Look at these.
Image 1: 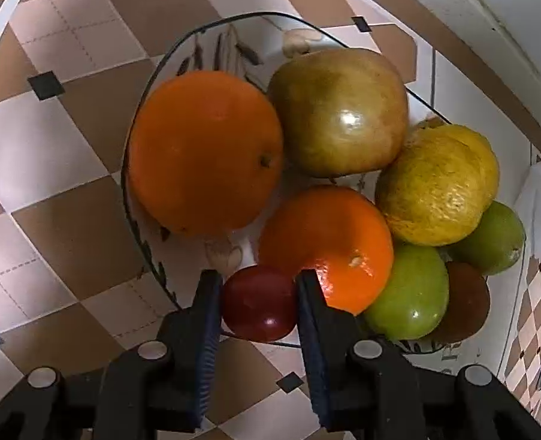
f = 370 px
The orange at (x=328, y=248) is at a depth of 0.145 m.
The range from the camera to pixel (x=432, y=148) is 0.150 m.
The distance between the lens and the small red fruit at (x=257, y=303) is 0.111 m.
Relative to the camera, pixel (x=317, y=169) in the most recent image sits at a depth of 0.157 m.
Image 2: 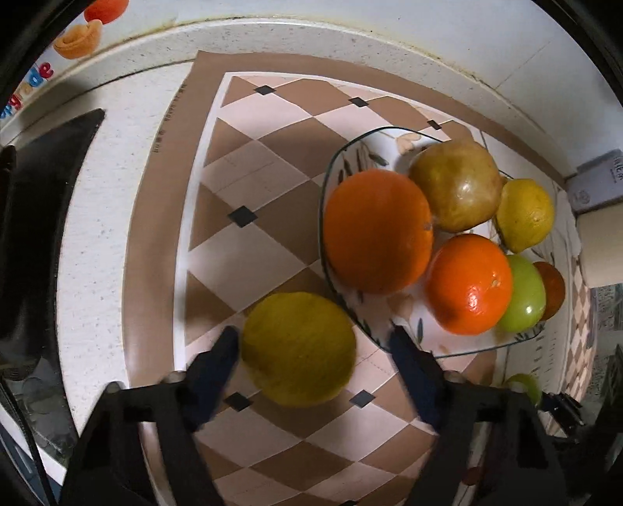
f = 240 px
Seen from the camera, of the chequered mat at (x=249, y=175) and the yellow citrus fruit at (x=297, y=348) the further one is the chequered mat.
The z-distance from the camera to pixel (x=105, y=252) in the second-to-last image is 0.155 m.
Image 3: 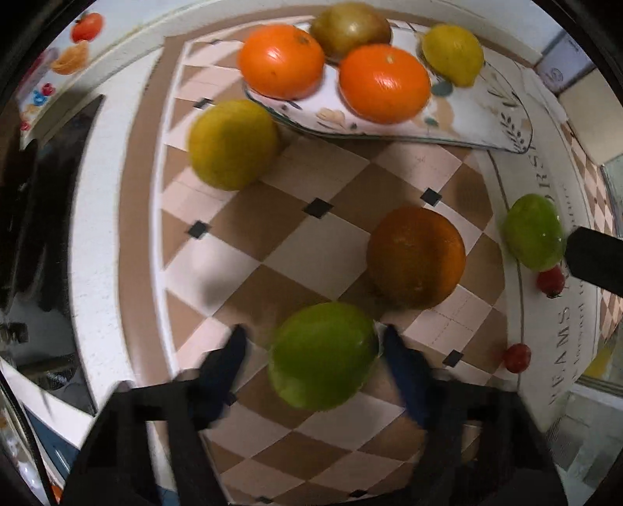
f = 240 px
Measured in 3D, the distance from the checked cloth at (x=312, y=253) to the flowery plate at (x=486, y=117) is 0.217 m.
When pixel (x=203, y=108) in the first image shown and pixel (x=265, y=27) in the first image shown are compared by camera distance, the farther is pixel (x=265, y=27) in the first image shown.
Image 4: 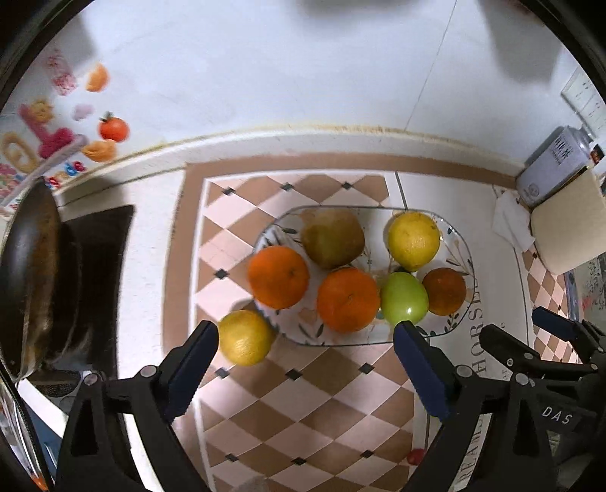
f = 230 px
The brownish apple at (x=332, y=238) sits 0.219 m from the camera.
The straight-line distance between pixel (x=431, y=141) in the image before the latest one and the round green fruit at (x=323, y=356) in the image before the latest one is 0.146 m.
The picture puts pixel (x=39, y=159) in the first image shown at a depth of 0.138 m.
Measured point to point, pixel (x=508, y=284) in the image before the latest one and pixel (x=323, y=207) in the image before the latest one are 0.165 m apart.
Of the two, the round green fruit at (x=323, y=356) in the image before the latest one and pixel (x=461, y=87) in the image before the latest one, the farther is pixel (x=461, y=87) in the image before the latest one.
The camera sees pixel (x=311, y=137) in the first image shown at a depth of 0.147 m.
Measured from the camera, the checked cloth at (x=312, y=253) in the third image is 0.150 m away.
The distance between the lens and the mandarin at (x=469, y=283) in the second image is 0.108 m.
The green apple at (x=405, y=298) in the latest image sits 0.208 m from the camera.
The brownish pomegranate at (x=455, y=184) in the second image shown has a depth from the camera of 0.109 m.
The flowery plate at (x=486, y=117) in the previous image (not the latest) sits 0.153 m from the camera.
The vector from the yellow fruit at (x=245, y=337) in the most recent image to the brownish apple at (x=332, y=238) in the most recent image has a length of 0.123 m.
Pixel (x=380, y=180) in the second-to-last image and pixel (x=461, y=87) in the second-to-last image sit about 0.157 m from each other.
